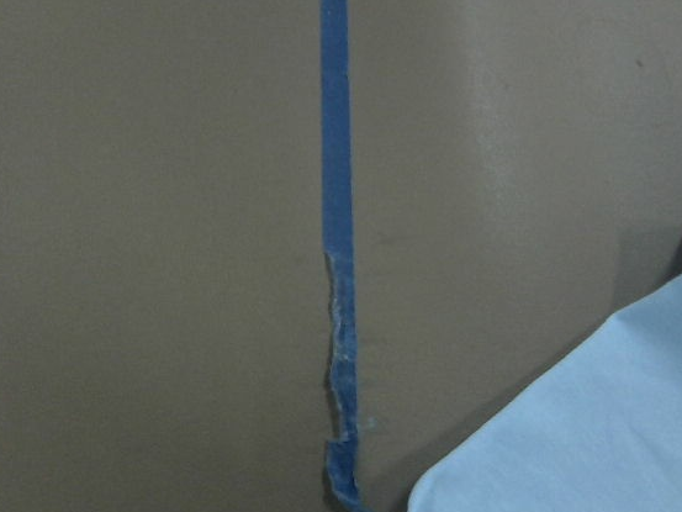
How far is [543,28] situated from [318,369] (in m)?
0.19

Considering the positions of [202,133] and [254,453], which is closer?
[254,453]

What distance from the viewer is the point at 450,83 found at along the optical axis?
244 mm

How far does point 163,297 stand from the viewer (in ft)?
0.63

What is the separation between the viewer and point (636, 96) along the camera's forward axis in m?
0.26

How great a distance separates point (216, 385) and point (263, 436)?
0.02m

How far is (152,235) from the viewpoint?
0.20m

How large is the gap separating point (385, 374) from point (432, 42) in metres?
0.14

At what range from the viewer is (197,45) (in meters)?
0.23

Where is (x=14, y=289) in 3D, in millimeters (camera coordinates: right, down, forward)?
(-107, 11, 186)

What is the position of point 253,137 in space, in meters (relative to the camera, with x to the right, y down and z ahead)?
(-0.033, -0.045, 0.219)

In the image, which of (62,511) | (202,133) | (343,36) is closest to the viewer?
(62,511)

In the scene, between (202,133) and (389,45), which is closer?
(202,133)

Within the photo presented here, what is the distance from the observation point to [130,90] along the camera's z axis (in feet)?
0.71

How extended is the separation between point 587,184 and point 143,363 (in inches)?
7.34

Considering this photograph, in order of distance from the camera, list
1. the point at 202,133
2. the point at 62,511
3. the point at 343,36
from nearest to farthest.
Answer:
1. the point at 62,511
2. the point at 202,133
3. the point at 343,36

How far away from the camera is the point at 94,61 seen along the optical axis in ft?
0.72

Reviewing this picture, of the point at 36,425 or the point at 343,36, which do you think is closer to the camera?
the point at 36,425

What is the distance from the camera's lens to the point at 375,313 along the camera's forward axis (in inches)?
8.01

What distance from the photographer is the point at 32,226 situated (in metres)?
0.19

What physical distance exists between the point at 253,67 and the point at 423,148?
75 millimetres

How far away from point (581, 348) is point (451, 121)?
102mm

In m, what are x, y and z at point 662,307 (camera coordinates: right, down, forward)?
(0.122, 0.020, 0.217)
